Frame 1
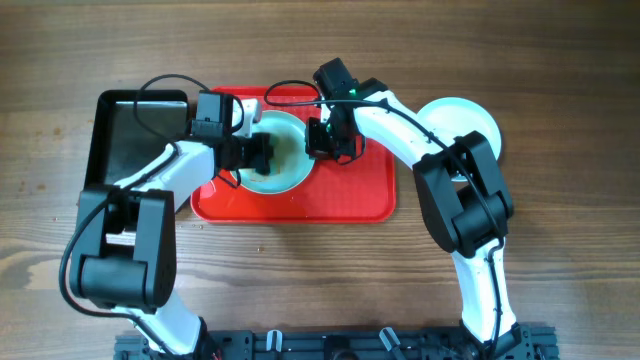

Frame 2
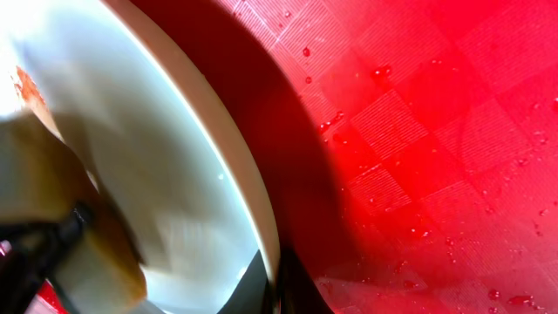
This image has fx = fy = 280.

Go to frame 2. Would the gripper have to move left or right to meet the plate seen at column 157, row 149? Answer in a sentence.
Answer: The side of the gripper that the plate seen at column 157, row 149 is on is the left.
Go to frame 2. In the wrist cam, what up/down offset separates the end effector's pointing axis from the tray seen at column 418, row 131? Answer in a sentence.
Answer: According to the wrist camera, the tray seen at column 418, row 131 sits relative to the claw's center line at 5.0 cm up.
